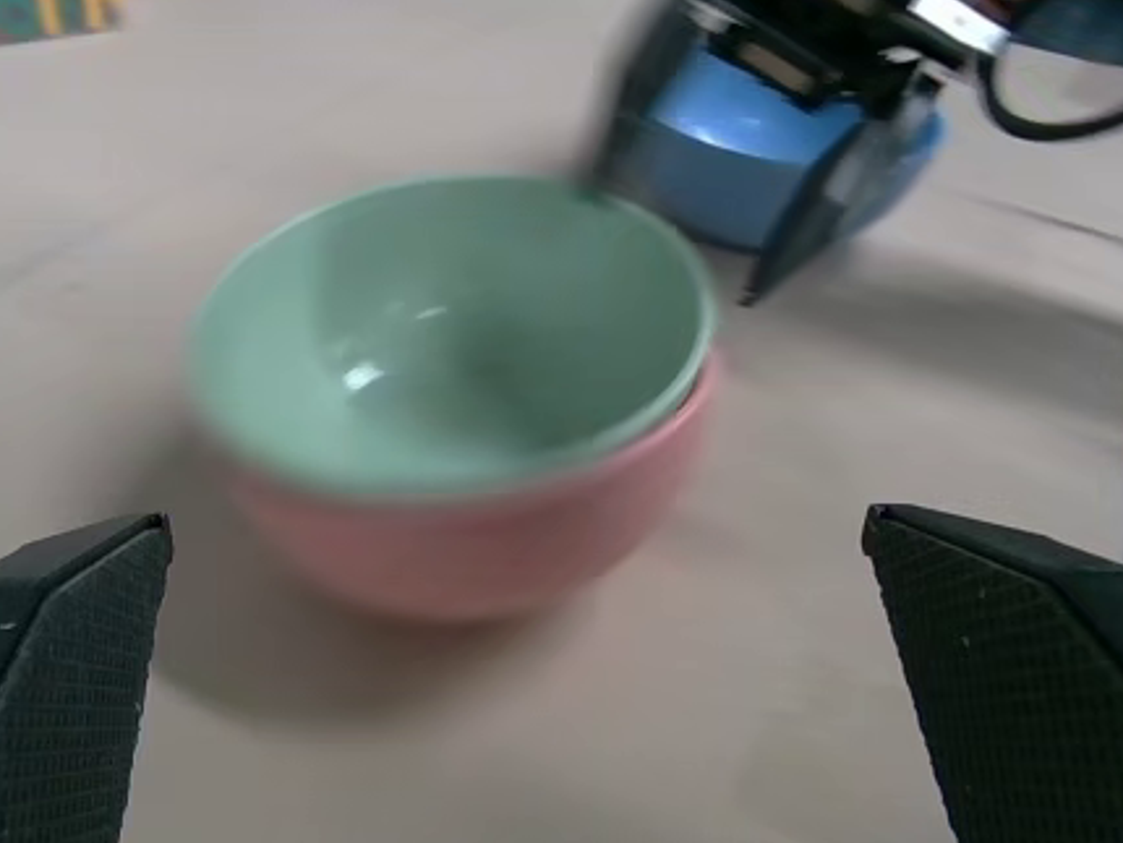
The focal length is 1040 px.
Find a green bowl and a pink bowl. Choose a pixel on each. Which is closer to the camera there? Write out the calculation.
Green bowl: pixel (445, 335), depth: about 32.1 cm
Pink bowl: pixel (487, 557), depth: about 22.8 cm
Comparison: 22.8 < 32.1
Closer to the camera: pink bowl
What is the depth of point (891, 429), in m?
0.340
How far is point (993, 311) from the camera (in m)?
0.398
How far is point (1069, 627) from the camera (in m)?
0.072
